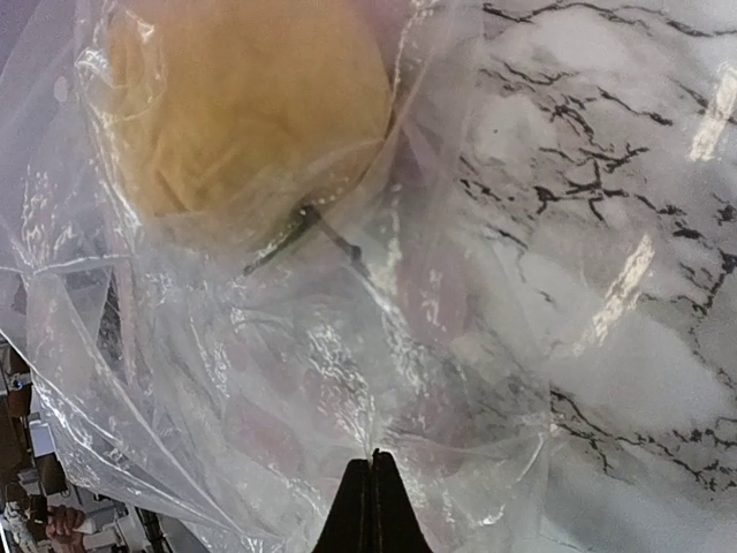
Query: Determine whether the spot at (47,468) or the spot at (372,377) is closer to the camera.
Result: The spot at (372,377).
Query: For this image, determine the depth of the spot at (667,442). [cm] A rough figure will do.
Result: 6cm.
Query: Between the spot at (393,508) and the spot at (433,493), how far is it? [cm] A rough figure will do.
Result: 3cm.
